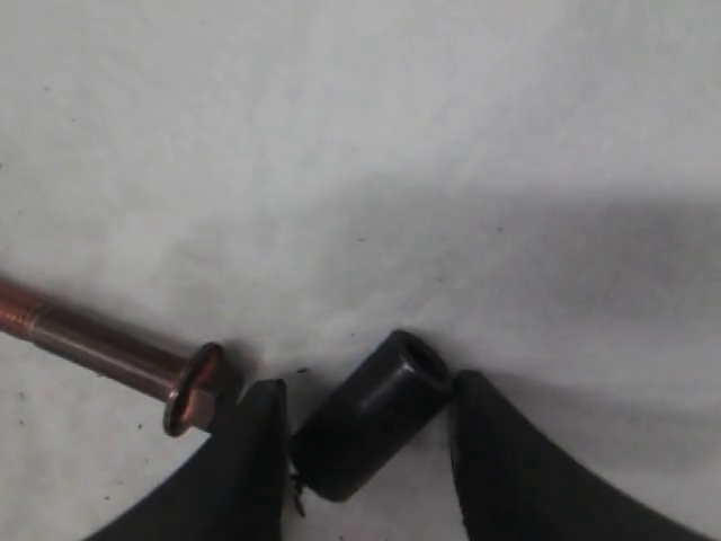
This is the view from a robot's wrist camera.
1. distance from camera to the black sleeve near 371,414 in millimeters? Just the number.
110
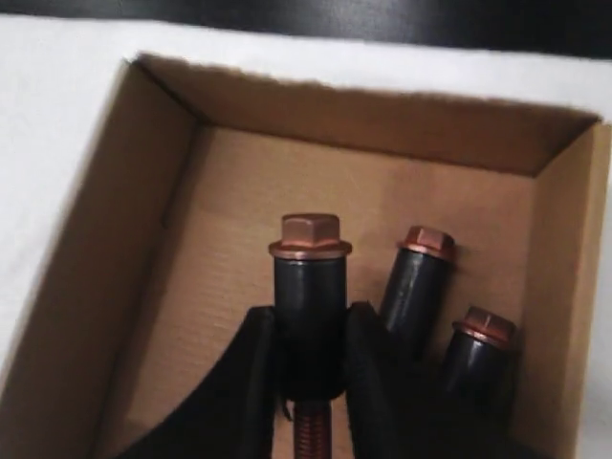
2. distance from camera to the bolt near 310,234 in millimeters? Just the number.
107
